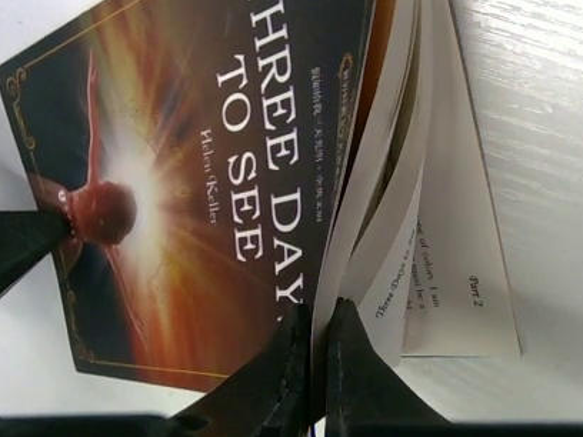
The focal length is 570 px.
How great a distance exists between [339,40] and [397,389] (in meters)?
0.09

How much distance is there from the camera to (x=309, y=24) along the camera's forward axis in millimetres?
150

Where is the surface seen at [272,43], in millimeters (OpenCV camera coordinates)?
(-5, -48, 160)

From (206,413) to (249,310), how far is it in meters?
0.11

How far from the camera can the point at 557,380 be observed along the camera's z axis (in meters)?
0.15

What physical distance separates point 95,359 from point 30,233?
6.7cm

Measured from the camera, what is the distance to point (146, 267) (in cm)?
22.3

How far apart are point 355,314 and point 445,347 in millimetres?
50

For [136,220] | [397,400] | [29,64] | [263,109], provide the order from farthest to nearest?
[29,64], [136,220], [263,109], [397,400]

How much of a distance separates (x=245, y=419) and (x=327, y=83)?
97 mm

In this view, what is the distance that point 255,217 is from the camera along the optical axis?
0.574 feet

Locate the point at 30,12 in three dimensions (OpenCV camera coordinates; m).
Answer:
(-0.109, -0.086, 0.250)

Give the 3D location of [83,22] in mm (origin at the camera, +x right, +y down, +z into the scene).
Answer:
(-78, -74, 223)

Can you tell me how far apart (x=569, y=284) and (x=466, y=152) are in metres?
0.04

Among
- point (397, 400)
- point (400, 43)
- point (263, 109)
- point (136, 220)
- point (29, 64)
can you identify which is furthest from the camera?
point (29, 64)

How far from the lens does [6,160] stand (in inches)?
11.34

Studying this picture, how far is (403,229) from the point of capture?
0.15m

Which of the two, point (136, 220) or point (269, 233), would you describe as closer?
point (269, 233)

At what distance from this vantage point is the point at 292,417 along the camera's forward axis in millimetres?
78

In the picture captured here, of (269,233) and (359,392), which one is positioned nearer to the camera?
(359,392)

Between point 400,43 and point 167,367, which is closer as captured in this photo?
point 400,43

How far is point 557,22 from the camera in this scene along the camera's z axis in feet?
0.42

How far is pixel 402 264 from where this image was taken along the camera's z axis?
153 millimetres
